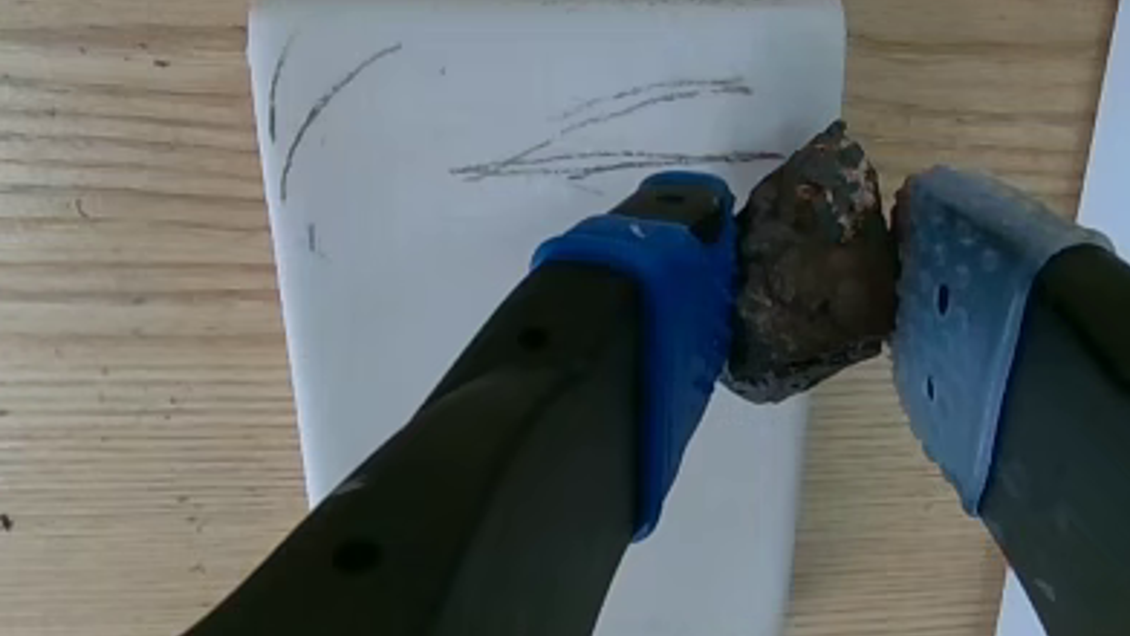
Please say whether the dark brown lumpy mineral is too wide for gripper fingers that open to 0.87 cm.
yes
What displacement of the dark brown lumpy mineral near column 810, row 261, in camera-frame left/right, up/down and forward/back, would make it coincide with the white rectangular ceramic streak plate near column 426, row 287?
left 4.2 cm, down 0.2 cm and back 1.2 cm
